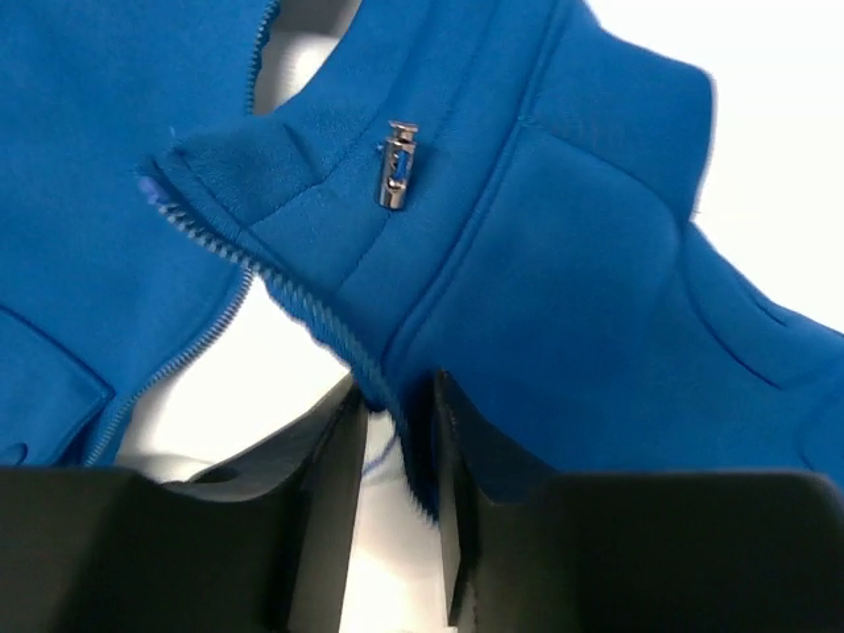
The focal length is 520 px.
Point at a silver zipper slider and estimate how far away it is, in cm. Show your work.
Location: (400, 145)
Opposite edges: (388, 207), (404, 122)
Size in the image = sqrt((404 - 388)^2 + (207 - 122)^2) = 86 px
True size ≈ 3.0 cm
Depth = focal length * true size / size in the image = 520 * 3.0 / 86 = 18.1 cm
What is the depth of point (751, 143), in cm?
20.6
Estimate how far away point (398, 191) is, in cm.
17.5
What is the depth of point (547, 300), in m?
0.190
